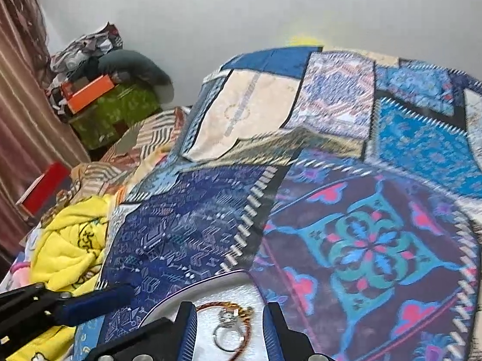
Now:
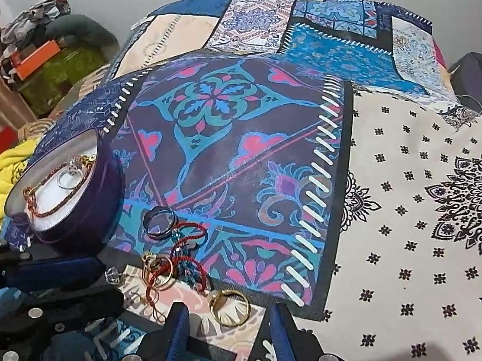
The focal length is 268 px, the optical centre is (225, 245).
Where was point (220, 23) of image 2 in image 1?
[302, 87]
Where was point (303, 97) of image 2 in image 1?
[447, 255]
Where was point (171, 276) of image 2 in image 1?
out of view
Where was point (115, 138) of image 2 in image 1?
[253, 267]
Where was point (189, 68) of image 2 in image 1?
[329, 189]
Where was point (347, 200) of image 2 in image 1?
out of view
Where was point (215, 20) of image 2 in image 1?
[296, 83]
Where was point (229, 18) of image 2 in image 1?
[310, 82]
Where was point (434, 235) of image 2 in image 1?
out of view
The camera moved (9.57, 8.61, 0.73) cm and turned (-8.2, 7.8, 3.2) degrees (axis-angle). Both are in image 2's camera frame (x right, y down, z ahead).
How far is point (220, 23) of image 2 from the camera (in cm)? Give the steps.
Match in image 1: (302, 87)
Lens distortion: too large to triangulate
Depth ≈ 46.2 cm
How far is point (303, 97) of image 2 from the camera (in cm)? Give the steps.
Match in image 1: (447, 255)
Lens distortion: too large to triangulate
Depth ≈ 17.3 cm
